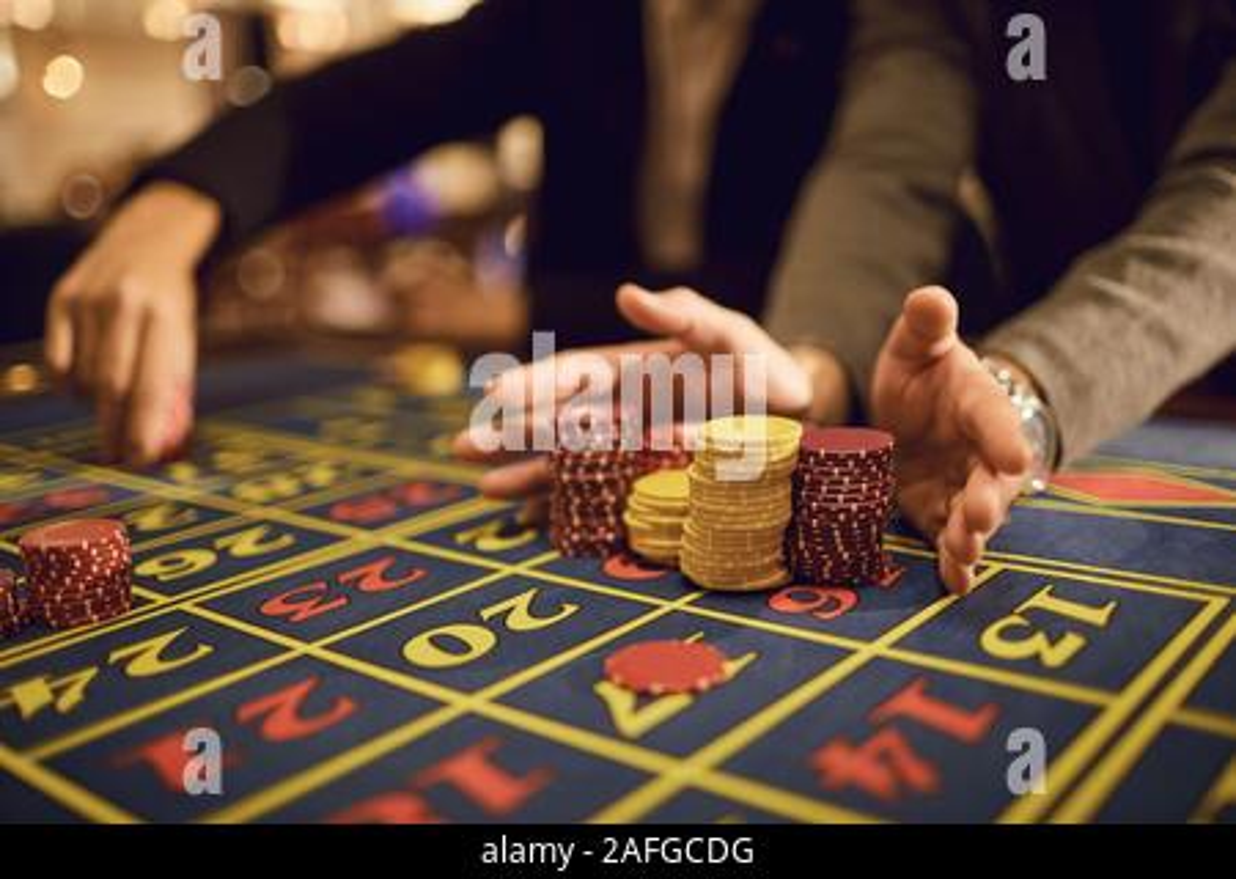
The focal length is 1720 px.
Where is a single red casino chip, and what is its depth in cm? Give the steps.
Position in the image: (666, 666)
Edge pixels: (605, 668), (723, 666)
Size in the image = √((723 − 605)² + (668 − 666)²) = 118 px
Actual size ≈ 3.7 cm
Depth = focal length × actual size / size in the image = 1720 × 3.7 / 118 = 53.9 cm
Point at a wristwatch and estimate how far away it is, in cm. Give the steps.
Position in the image: (1031, 427)
Edge pixels: (990, 358), (1050, 479)
Size in the image = √((1050 − 990)² + (479 − 358)²) = 135 px
Actual size ≈ 5.4 cm
Depth = focal length × actual size / size in the image = 1720 × 5.4 / 135 = 68.8 cm
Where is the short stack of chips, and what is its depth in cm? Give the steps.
Position in the image: (740, 504)
Edge pixels: (726, 589), (753, 416)
Size in the image = √((753 − 726)² + (589 − 416)²) = 175 px
Actual size ≈ 6.3 cm
Depth = focal length × actual size / size in the image = 1720 × 6.3 / 175 = 61.9 cm
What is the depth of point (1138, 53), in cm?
86.1
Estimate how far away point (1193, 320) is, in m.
0.719
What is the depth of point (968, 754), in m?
0.491
